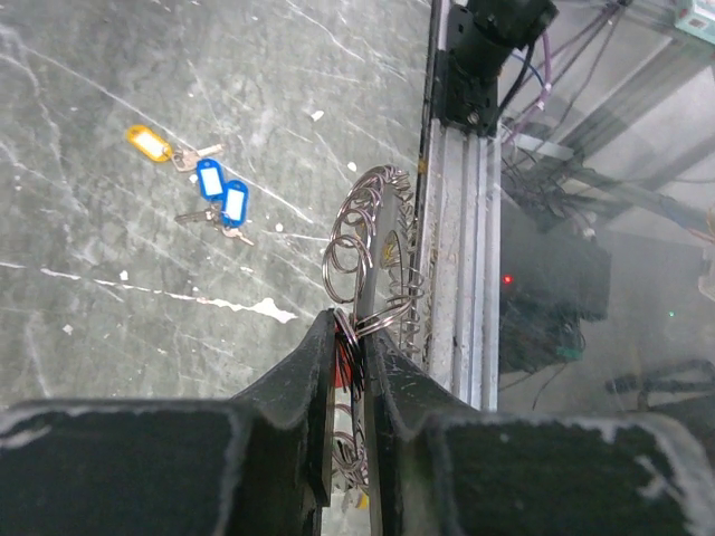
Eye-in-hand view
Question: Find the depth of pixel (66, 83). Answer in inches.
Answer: 16.6

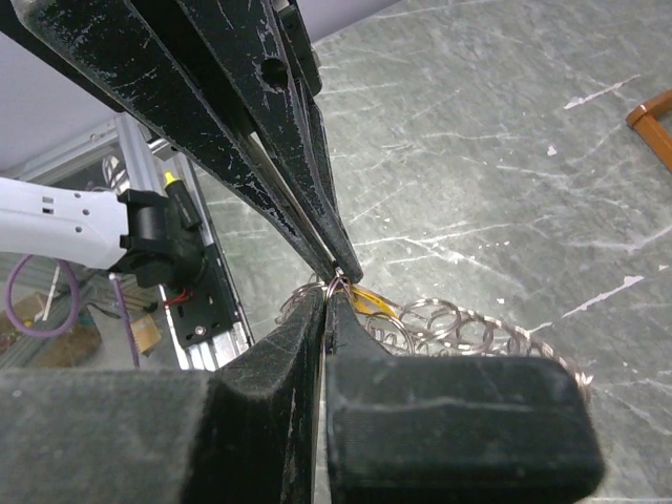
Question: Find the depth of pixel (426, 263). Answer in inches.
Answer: 19.5

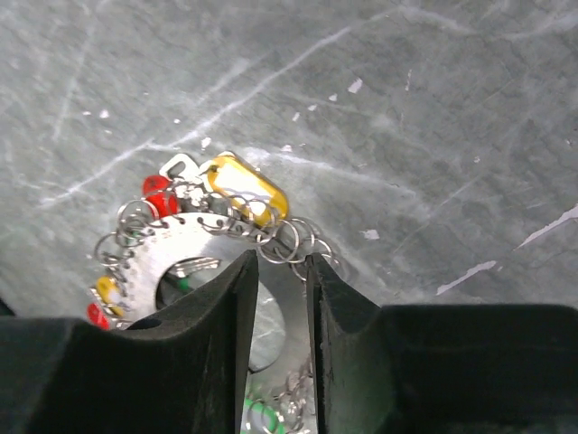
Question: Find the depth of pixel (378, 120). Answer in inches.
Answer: 6.2

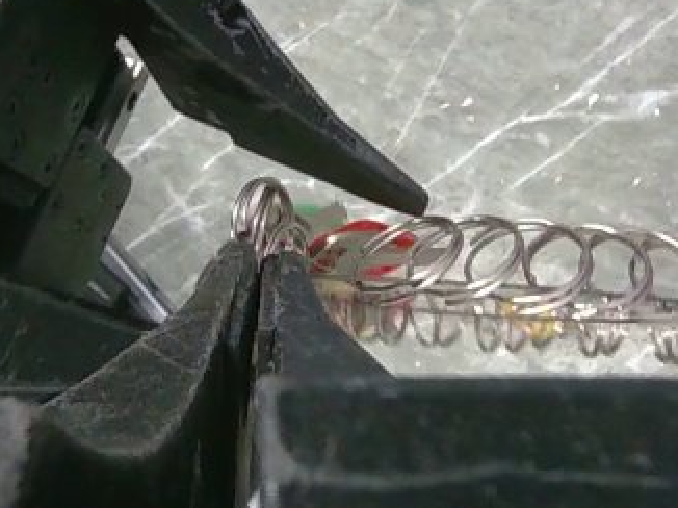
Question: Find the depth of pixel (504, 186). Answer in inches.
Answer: 17.4

